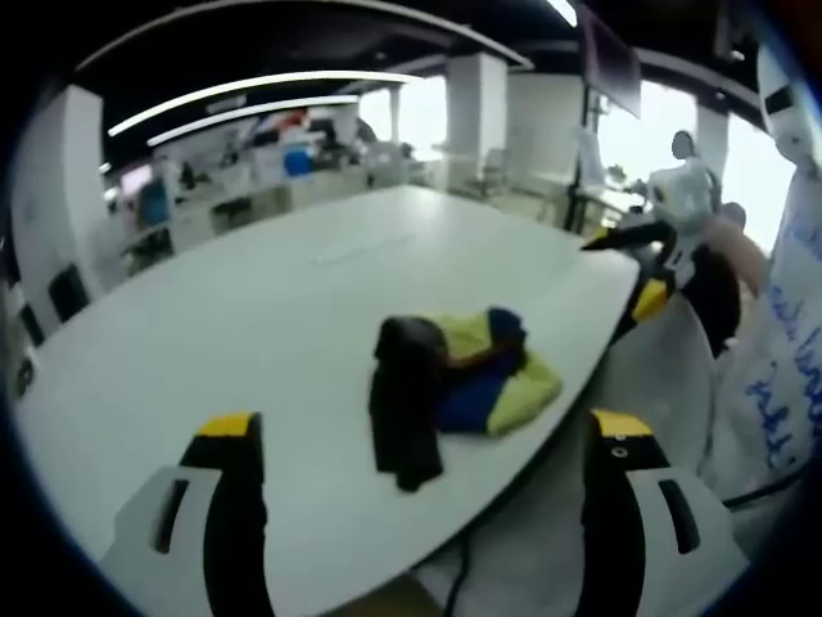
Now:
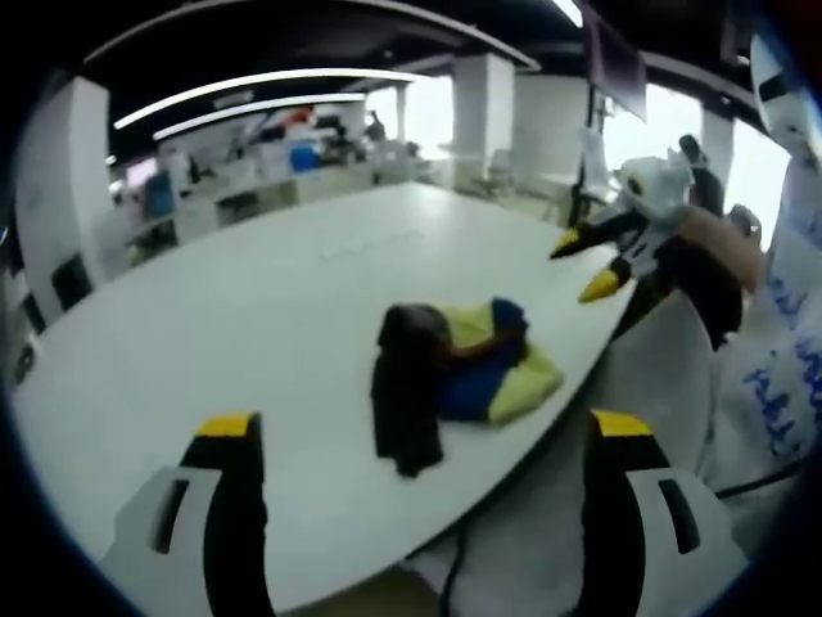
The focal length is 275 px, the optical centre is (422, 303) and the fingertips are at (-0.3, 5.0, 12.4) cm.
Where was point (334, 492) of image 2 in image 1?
[335, 506]
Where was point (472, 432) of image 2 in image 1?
[470, 444]
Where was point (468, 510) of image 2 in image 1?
[469, 522]
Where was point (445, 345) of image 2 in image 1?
[441, 357]
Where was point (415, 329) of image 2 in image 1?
[411, 342]
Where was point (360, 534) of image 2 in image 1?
[362, 547]
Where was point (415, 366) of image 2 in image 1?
[412, 379]
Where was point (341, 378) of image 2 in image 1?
[337, 390]
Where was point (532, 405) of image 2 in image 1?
[530, 415]
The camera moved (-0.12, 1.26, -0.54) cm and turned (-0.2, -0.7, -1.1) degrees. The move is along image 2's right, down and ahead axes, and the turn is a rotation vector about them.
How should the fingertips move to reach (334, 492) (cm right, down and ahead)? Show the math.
In image 1: (335, 506)
Lens distortion: too large to triangulate
Depth by eye ~ 21.2 cm
Right of the camera ~ -8.6 cm
Down from the camera ~ 18.5 cm
Offset = (right, down, depth) - fingertips = (-8.6, 18.5, 21.2) - (-0.3, 5.0, 12.4) = (-8.3, 13.5, 8.8) cm
Would closing now pinch that exact spot? no
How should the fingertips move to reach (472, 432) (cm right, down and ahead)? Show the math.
In image 1: (470, 444)
Lens distortion: too large to triangulate
Depth by eye ~ 27.7 cm
Right of the camera ~ 5.5 cm
Down from the camera ~ 14.2 cm
Offset = (right, down, depth) - fingertips = (5.5, 14.2, 27.7) - (-0.3, 5.0, 12.4) = (5.8, 9.2, 15.3) cm
Would closing now pinch that exact spot? no
